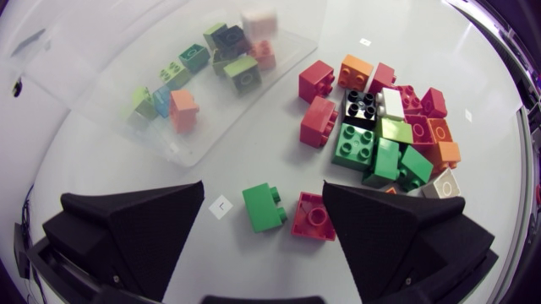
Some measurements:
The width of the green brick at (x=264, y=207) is 2.1 centimetres.
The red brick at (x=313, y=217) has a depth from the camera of 12.7 centimetres.
